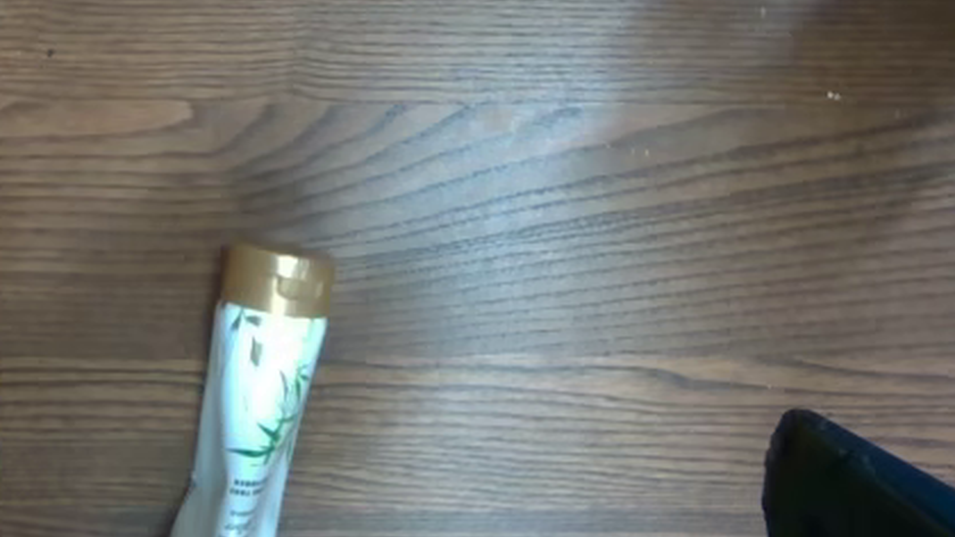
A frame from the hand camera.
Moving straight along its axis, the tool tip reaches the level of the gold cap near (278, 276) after 18.5cm.
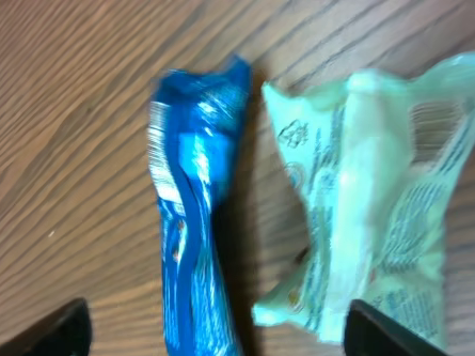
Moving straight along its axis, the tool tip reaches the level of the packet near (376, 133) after 3.6cm.
